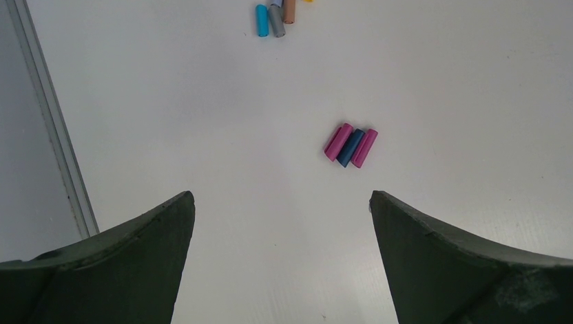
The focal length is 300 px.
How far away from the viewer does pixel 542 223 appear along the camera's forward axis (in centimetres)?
29.7

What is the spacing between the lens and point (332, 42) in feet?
1.030

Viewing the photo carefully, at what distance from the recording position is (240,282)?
0.337 meters

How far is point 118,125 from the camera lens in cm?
34.6

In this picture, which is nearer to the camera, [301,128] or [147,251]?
[147,251]

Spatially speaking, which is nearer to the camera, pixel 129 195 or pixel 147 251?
pixel 147 251

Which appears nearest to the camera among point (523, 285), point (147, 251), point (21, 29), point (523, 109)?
point (523, 285)

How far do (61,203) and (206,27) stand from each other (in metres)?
0.284

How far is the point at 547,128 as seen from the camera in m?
0.293

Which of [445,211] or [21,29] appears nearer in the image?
[445,211]

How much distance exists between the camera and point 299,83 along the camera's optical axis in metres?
0.320

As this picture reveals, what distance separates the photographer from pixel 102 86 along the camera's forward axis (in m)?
0.346

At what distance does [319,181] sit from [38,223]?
33.0 cm

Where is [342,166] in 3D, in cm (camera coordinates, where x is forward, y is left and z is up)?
(31.8, -6.0, -0.4)

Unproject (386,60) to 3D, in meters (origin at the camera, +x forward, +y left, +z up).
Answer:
(0.308, -0.105, 0.107)

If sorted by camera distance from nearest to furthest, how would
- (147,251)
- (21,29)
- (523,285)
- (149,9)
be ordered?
(523,285)
(147,251)
(149,9)
(21,29)

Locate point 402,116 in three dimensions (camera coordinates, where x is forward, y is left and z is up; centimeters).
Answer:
(30.9, -12.1, 4.8)

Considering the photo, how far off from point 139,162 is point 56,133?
122 mm

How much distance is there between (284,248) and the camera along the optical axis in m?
0.330

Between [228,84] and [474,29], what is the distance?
0.860 ft

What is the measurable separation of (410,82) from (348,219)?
6.23 inches

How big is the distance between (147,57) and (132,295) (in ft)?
1.045

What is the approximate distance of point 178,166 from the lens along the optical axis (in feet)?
1.115
